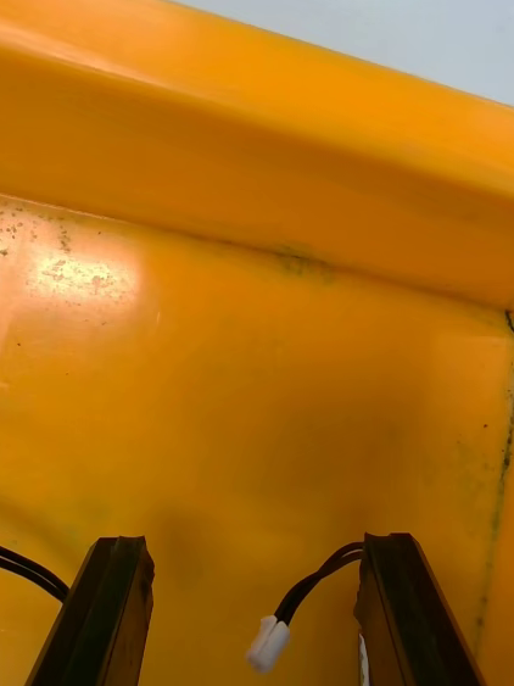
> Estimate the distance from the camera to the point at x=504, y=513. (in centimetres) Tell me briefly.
Roughly 14.9 cm.
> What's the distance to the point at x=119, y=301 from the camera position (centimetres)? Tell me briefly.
13.2 cm.
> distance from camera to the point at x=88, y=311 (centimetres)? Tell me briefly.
About 13.1 cm.
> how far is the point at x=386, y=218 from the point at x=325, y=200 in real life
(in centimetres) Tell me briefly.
approx 1.4 cm
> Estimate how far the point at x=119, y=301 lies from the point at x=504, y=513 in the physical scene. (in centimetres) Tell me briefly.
Roughly 13.3 cm in a straight line.
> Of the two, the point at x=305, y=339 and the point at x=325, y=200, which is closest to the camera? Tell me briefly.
I'd say the point at x=325, y=200.
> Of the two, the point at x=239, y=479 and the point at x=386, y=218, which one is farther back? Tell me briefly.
The point at x=239, y=479 is more distant.
